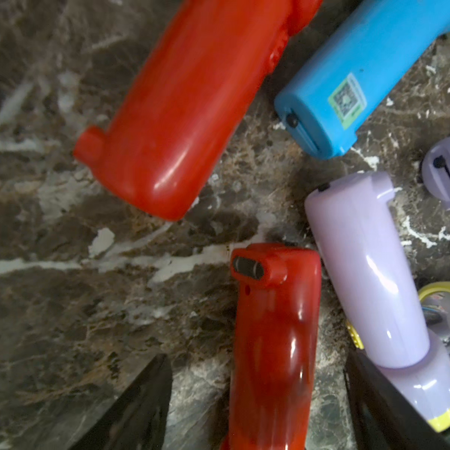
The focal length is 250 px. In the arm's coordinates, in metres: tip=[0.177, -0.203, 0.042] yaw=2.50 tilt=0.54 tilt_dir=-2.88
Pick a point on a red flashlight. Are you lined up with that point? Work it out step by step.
Red flashlight: pixel (275, 330)
Spot straight below the gripper: (252, 358)
Gap right in the image ~ 0.009 m
Gap up in the image ~ 0.012 m
Image right, in the arm's axes = (cos(yaw), sin(yaw)) = (cos(2.50), sin(2.50)) = (-0.801, 0.598)
Image up, in the arm's axes = (-sin(yaw), cos(yaw)) = (-0.598, -0.801)
Move = gap right * image right + gap up * image up = 0.009 * (-0.801, 0.598) + 0.012 * (-0.598, -0.801) = (-0.014, -0.004) m
New position = tip + move = (0.177, -0.203) + (-0.014, -0.004) = (0.163, -0.207) m
Distance to move = sqrt((-0.014)**2 + (-0.004)**2) = 0.015 m
Lined up (within 0.02 m)? 0.015 < 0.02, so yes
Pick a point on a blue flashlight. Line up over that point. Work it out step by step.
Blue flashlight: pixel (368, 70)
Spot straight below the gripper: (252, 358)
Gap right in the image ~ 0.050 m
Gap up in the image ~ 0.111 m
Image right, in the arm's axes = (cos(yaw), sin(yaw)) = (cos(2.50), sin(2.50)) = (-0.801, 0.598)
Image up, in the arm's axes = (-sin(yaw), cos(yaw)) = (-0.598, -0.801)
Move = gap right * image right + gap up * image up = 0.050 * (-0.801, 0.598) + 0.111 * (-0.598, -0.801) = (-0.106, -0.059) m
New position = tip + move = (0.177, -0.203) + (-0.106, -0.059) = (0.071, -0.262) m
Distance to move = sqrt((-0.106)**2 + (-0.059)**2) = 0.121 m
Lined up before the move (within 0.02 m)? 0.121 >= 0.02, so no
